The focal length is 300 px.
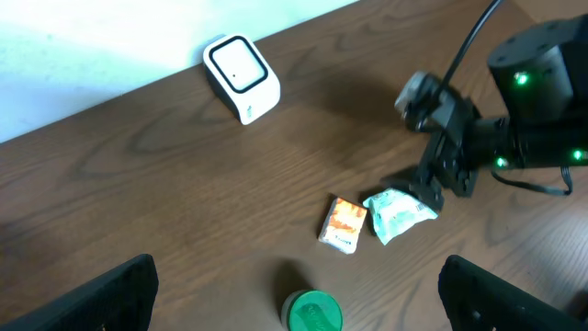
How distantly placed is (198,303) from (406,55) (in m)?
0.626

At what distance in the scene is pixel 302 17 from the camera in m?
0.629

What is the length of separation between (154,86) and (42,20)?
185 mm

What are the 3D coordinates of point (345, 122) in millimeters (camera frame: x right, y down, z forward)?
(94, -81, 565)

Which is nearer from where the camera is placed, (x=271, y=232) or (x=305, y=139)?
(x=271, y=232)

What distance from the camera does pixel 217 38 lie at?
53.5 cm

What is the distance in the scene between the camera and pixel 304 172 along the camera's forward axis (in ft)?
1.683

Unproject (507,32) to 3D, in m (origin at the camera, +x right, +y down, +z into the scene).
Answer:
(0.535, -0.337, 0.748)

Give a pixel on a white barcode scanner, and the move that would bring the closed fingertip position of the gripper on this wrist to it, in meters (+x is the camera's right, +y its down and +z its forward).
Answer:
(241, 75), offset (-0.088, -0.178, 0.384)

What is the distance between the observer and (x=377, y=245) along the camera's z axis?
48.6 cm

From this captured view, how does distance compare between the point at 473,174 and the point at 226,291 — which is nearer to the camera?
the point at 473,174

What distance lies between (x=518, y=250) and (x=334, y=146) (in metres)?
0.375

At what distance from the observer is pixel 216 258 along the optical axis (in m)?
0.439

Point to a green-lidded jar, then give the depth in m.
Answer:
[313,312], 0.357 m

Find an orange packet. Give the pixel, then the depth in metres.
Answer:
[343, 223], 0.459 metres

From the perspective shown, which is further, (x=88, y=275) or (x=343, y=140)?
(x=343, y=140)

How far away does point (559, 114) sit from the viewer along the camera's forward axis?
0.237 m

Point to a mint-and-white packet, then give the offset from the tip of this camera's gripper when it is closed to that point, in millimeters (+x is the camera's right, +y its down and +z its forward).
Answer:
(398, 211), offset (168, 42, 393)

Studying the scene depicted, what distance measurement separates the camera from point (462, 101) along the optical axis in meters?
0.329

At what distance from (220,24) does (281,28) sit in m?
0.153

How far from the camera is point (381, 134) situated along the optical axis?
0.568 m
